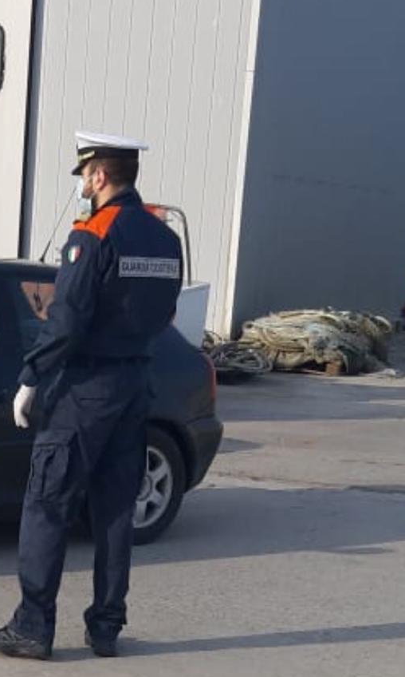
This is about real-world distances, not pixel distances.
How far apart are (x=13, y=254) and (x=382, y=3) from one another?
20.9 feet

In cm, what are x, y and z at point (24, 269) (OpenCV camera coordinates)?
(-90, -35, 779)

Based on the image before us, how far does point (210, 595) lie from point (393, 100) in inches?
618

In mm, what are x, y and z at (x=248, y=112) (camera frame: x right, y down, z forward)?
(542, -2661, 18188)

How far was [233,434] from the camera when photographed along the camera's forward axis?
12358mm

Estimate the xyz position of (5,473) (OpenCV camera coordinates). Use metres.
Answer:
(-0.95, 0.65, 7.44)

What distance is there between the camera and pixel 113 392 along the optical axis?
580 cm

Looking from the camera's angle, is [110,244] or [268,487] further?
[268,487]

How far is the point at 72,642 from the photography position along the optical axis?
6.21 m

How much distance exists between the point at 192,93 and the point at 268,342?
129 inches

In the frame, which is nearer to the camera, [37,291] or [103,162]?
[103,162]

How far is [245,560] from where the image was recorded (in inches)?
306

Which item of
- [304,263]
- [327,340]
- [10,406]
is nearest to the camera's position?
[10,406]

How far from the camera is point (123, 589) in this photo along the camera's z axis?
598cm

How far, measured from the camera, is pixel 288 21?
746 inches

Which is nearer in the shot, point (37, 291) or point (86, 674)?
point (86, 674)

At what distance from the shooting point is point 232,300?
18374mm

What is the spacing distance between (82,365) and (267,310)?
13.6 metres

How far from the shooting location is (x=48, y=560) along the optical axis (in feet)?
19.0

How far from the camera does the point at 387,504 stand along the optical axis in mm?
9566

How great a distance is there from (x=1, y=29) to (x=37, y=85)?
0.82 meters

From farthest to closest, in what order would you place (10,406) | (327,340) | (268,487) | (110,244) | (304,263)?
(304,263), (327,340), (268,487), (10,406), (110,244)

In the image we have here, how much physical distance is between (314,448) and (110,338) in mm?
6271
